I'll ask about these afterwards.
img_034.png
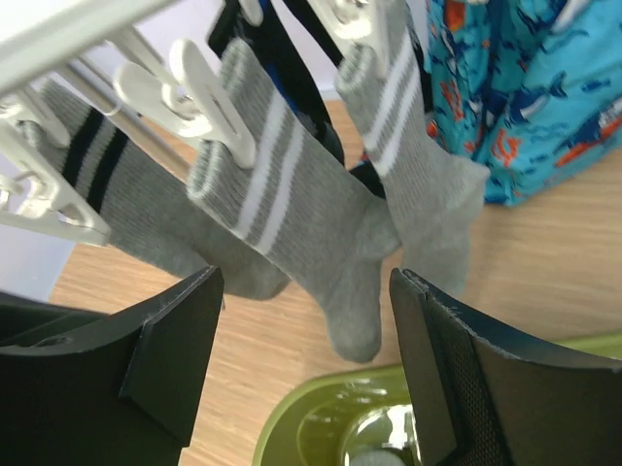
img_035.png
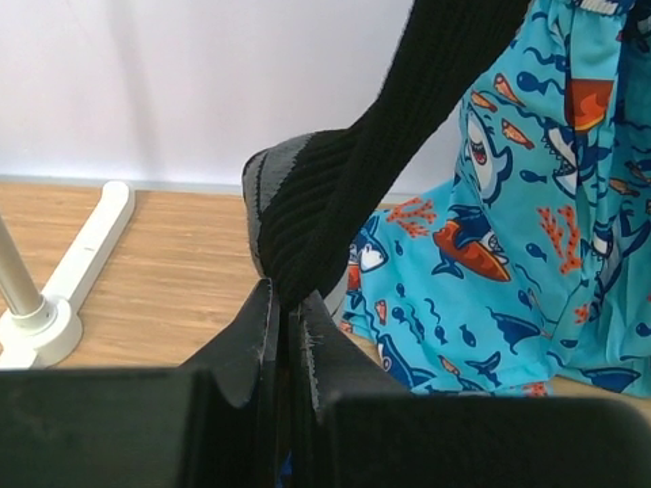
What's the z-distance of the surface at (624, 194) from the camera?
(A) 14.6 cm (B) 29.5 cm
B
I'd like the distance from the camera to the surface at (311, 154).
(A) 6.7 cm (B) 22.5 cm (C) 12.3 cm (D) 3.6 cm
C
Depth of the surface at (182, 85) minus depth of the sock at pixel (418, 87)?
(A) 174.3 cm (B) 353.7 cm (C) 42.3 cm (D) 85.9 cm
C
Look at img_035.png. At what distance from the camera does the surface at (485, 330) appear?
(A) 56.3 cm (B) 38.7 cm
B
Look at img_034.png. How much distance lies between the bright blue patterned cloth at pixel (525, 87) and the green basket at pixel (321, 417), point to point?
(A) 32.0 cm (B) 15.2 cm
A
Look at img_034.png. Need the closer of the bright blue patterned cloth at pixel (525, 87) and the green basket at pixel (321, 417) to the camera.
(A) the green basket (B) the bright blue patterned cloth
B
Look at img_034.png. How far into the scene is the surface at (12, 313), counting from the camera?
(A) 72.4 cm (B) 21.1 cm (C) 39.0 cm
B
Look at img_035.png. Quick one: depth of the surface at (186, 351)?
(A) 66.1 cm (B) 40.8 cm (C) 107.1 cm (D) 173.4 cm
B
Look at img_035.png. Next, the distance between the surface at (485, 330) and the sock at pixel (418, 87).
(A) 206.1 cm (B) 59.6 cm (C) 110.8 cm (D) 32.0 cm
D
